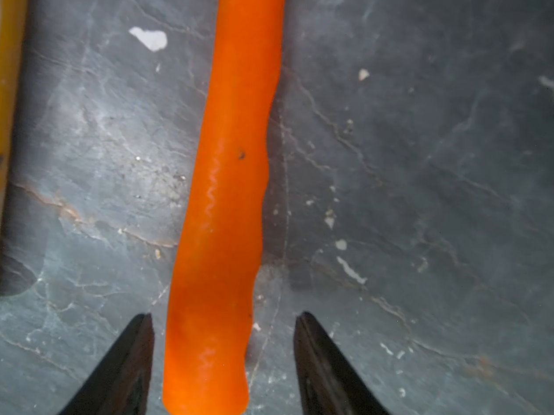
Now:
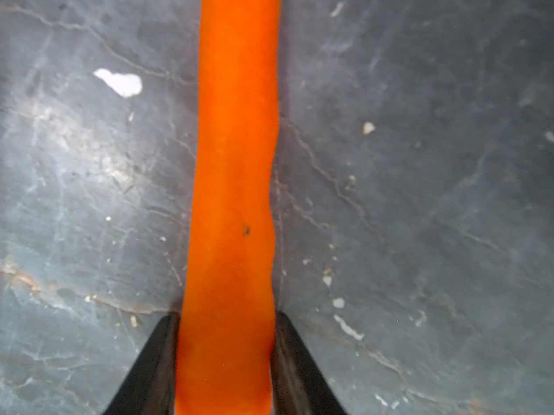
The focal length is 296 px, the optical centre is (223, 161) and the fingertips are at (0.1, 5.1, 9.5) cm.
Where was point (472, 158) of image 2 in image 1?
[466, 103]
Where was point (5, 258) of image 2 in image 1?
[55, 192]
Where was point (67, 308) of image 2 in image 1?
[103, 239]
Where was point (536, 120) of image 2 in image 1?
[528, 65]
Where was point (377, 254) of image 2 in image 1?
[376, 197]
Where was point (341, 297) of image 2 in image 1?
[343, 239]
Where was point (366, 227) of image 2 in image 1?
[364, 170]
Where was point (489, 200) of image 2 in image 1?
[486, 145]
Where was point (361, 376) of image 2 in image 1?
[365, 322]
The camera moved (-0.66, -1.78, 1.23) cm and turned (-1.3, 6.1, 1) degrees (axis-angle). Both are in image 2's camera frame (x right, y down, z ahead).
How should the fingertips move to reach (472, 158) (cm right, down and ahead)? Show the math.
Match in image 1: (466, 103)
Lens distortion: small
With the camera's turn undone = (466, 103) rotated by (1.3, -6.1, -1) degrees = (417, 97)
Disparity in y = 97 − 158 = -61 px
Pixels from centre = 97 − 161 = -64 px
Depth = (focal length × move down − pixels from centre × move ahead) ÷ disparity = (296 × (-1.78) − (-64) × 1.23) ÷ (-61) = (-526.88 − (-78.72)) ÷ (-61) = -448.16 ÷ (-61) = 7.3 cm
Right of the camera = (x − centre x) × depth ÷ focal length = (472 − 223) × 7.3 ÷ 296 = 6.1 cm
Down from the camera = (y − centre y) × depth ÷ focal length = (158 − 161) × 7.3 ÷ 296 = -0.1 cm
From the fingertips = (right, down, depth) − fingertips = (6.1, -0.1, 7.3) − (0.1, 5.1, 9.5) = (6.0, -5.2, -2.2) cm
Would closing now pinch that exact spot? no
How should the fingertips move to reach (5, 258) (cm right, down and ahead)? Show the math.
Match in image 1: (55, 192)
Lens distortion: small
With the camera's turn undone = (55, 192) rotated by (1.3, -6.1, -1) degrees = (12, 191)
Disparity in y = 191 − 258 = -67 px
Pixels from centre = 191 − 161 = 30 px
Depth = (focal length × move down − pixels from centre × move ahead) ÷ disparity = (296 × (-1.78) − 30 × 1.23) ÷ (-67) = (-526.88 − 36.9) ÷ (-67) = -563.78 ÷ (-67) = 8.4 cm
Right of the camera ≈ -6.2 cm
Down from the camera ≈ 2.6 cm
From the fingertips = (right, down, depth) − fingertips = (-6.2, 2.6, 8.4) − (0.1, 5.1, 9.5) = (-6.3, -2.5, -1.1) cm
Would closing now pinch that exact spot? no
